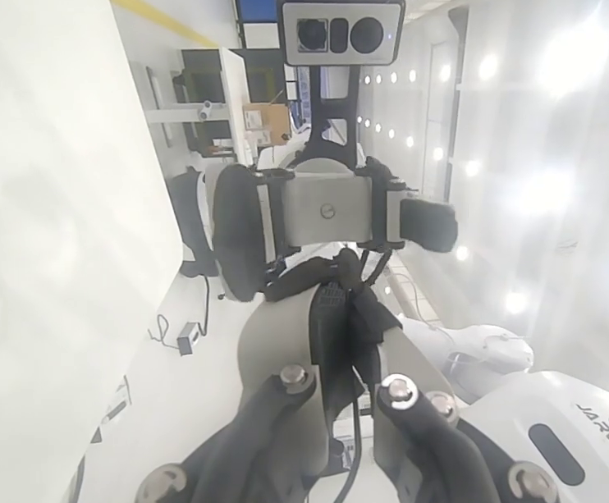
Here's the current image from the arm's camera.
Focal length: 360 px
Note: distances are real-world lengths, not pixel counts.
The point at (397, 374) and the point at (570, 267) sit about 4.75m from each other.
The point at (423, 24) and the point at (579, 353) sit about 5.51m from each other.
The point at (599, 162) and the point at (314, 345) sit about 4.72m from each other.
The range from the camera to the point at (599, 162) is 3.56m.
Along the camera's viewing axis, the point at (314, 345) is 0.11m out.
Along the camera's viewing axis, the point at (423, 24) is 6.18m out.
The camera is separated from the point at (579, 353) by 3.64m.
